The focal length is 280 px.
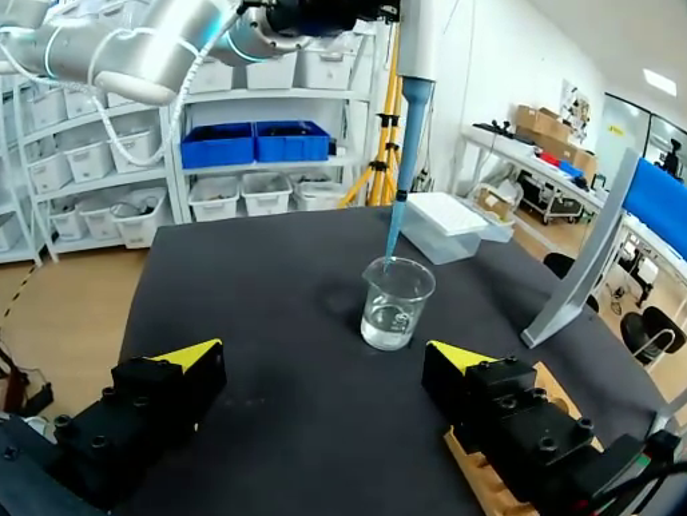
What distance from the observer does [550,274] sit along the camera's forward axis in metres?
0.435

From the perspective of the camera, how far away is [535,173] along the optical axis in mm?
1558

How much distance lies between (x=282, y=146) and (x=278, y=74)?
0.407 m

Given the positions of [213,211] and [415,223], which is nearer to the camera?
[415,223]

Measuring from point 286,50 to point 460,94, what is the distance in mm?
2620

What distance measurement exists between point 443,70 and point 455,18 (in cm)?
58.8

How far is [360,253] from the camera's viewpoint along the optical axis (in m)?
0.435

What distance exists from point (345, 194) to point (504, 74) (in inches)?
92.38

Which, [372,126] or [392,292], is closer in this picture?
[392,292]

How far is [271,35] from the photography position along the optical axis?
22.7 cm

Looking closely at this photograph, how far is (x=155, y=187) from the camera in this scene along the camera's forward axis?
5.061 ft

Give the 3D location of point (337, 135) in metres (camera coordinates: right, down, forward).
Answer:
(-0.039, -0.958, 2.071)

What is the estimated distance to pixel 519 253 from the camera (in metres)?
0.482

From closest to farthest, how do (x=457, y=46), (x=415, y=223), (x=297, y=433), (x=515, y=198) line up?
(x=297, y=433) → (x=415, y=223) → (x=457, y=46) → (x=515, y=198)

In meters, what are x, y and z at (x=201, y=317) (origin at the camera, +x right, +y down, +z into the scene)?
(-0.164, 0.071, 0.293)

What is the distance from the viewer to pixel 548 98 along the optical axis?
2535 millimetres

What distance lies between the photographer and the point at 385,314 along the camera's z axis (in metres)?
0.260
